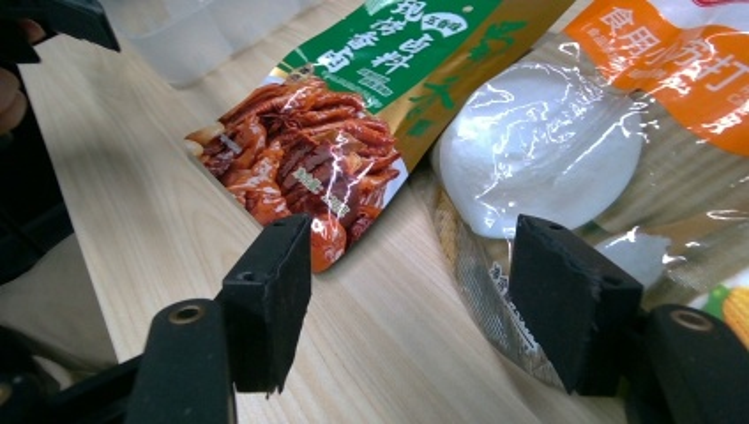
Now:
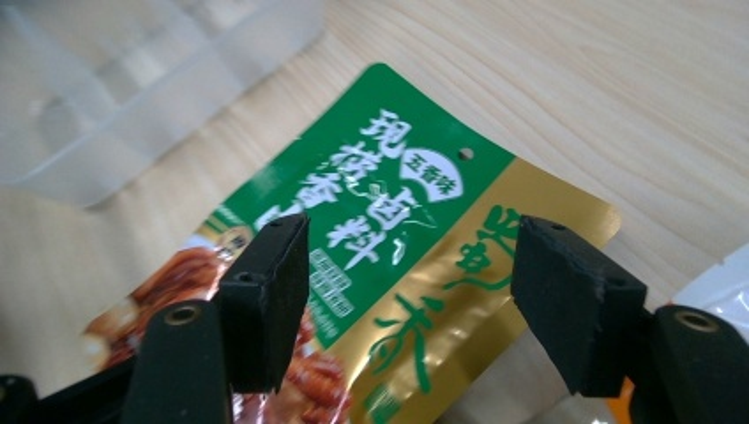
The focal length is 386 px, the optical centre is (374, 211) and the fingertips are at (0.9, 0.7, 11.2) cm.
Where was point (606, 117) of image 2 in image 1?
out of view
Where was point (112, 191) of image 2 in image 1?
[199, 77]
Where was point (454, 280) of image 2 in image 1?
[466, 64]
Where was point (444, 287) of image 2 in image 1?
[459, 70]
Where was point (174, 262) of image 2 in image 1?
[253, 95]
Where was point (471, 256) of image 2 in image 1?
[477, 51]
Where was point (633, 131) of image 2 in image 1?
out of view
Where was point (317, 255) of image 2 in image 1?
[364, 71]
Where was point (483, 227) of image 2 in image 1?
[484, 36]
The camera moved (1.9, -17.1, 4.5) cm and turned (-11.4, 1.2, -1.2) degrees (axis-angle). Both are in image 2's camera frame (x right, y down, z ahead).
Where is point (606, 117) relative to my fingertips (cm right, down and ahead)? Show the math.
Match in image 1: out of view, so can't triangulate
Depth by eye ≈ 21.7 cm
Right of the camera ≈ 13.2 cm
Down from the camera ≈ -5.4 cm
From the fingertips = (right, down, depth) − fingertips = (13.2, -5.4, 21.7) − (0.9, 0.7, 11.2) = (12.3, -6.1, 10.5) cm
Is that point where the fingertips would close? no
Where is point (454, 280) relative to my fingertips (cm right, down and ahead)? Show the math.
Match in image 1: (466, 64)
Lens distortion: small
With the camera's turn undone = (466, 64) rotated by (11.4, -1.2, 1.2) degrees = (471, -29)
Parallax in y = -29 − 280 = -309 px
Pixels from centre = -29 − 211 = -240 px
Depth = (focal length × move down − pixels from centre × move ahead) ÷ parallax = (386 × (-17.1) − (-240) × 4.5) ÷ (-309) = (-6600.6 − (-1080)) ÷ (-309) = -5520.6 ÷ (-309) = 17.9 cm
Right of the camera = (x − centre x) × depth ÷ focal length = (454 − 374) × 17.9 ÷ 386 = 3.7 cm
Down from the camera = (y − centre y) × depth ÷ focal length = (280 − 211) × 17.9 ÷ 386 = 3.2 cm
From the fingertips = (right, down, depth) − fingertips = (3.7, 3.2, 17.9) − (0.9, 0.7, 11.2) = (2.8, 2.5, 6.7) cm
Is that point where the fingertips would close? no
